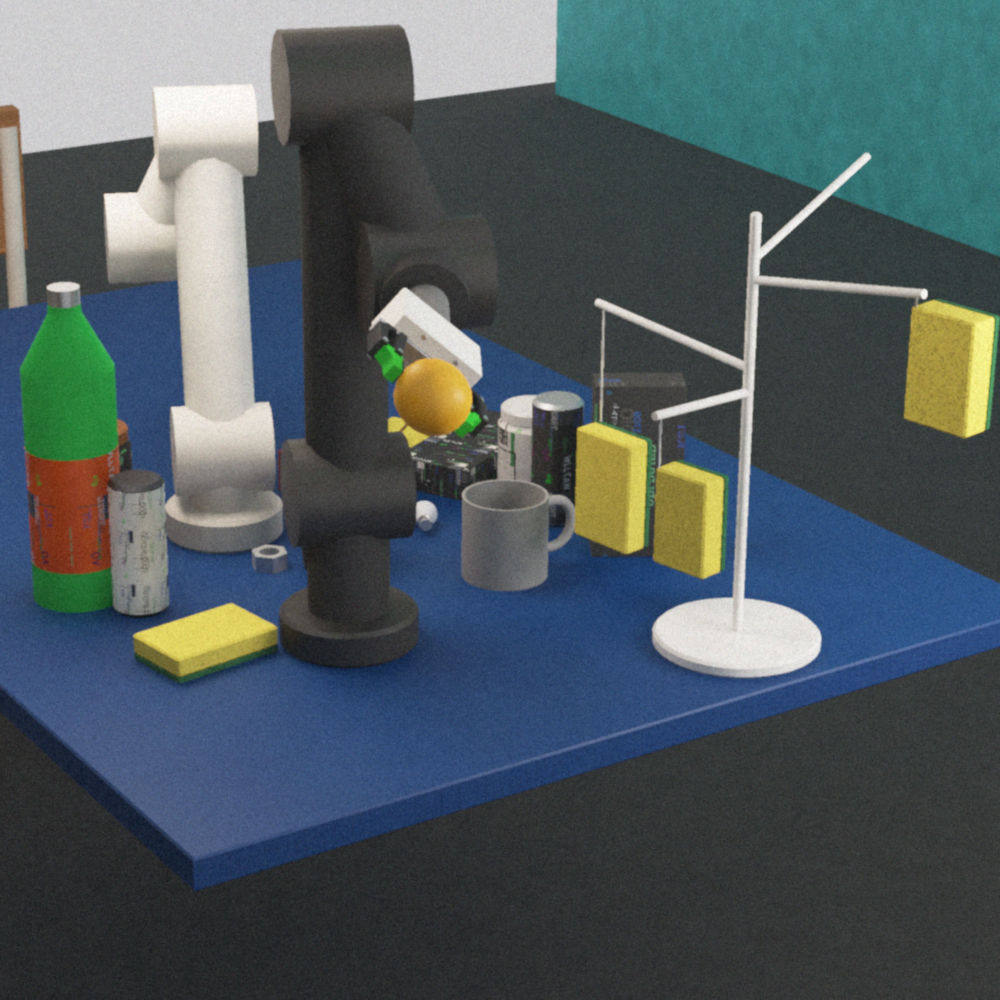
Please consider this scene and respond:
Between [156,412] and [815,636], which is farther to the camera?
[156,412]

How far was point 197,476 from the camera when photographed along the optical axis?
8.584 ft

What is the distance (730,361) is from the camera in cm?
235.6

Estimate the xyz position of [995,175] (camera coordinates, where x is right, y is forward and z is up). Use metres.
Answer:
(1.182, 6.234, 0.774)

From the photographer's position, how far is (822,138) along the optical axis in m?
6.787

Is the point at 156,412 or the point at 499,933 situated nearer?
the point at 156,412

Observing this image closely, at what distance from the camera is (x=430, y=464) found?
278.6 centimetres

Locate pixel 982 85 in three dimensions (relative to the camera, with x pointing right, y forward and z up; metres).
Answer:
(1.148, 6.216, 0.986)

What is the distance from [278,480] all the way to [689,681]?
0.621 metres

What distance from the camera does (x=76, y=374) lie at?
2.418 m

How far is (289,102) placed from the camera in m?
2.207

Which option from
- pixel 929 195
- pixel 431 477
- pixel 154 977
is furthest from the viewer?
pixel 929 195

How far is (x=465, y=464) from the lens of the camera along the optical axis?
278.3cm

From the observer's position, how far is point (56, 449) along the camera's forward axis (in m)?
2.439

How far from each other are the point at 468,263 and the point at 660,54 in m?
5.267

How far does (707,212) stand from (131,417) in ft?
12.414

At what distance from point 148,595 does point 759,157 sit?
15.701 feet
